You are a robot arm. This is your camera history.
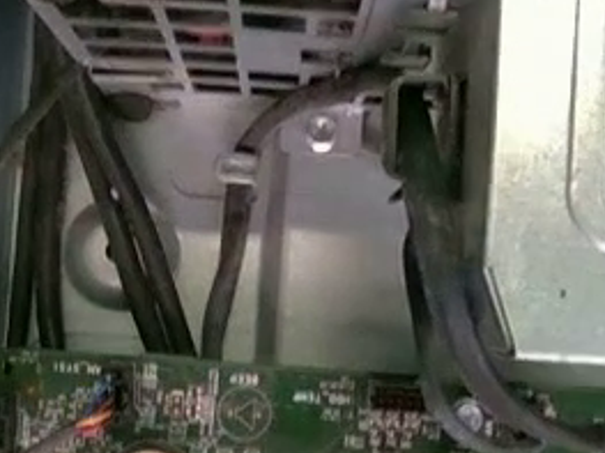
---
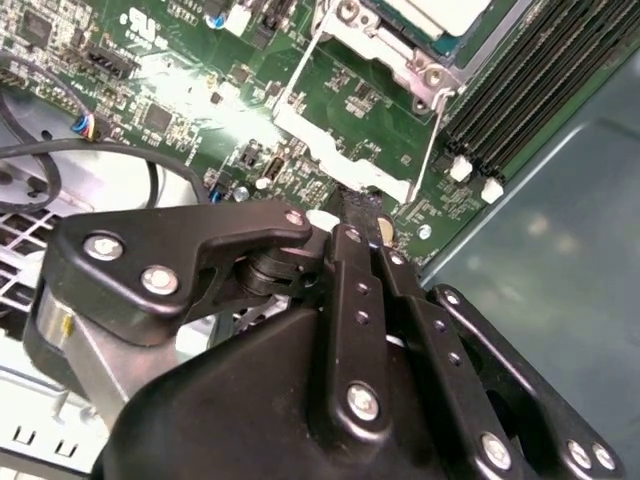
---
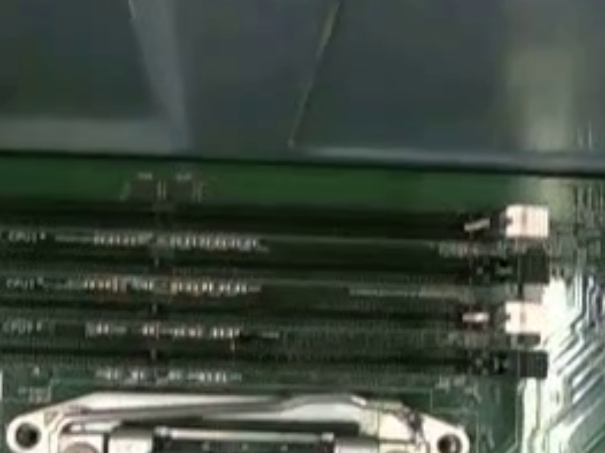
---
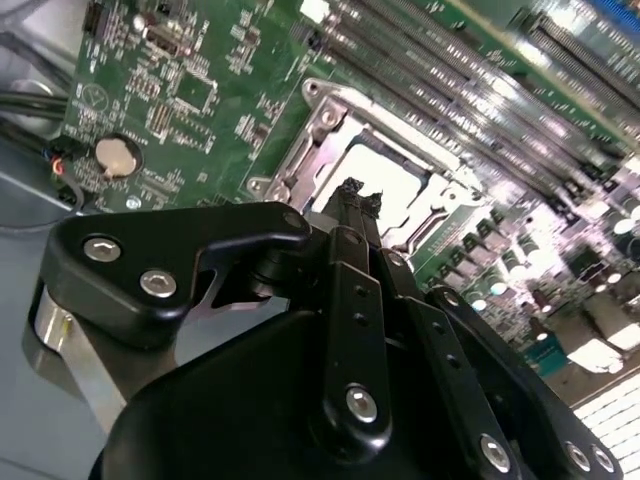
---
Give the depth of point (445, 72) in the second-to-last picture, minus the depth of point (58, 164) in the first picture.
-76 mm

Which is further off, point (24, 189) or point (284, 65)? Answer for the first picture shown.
Point (24, 189)

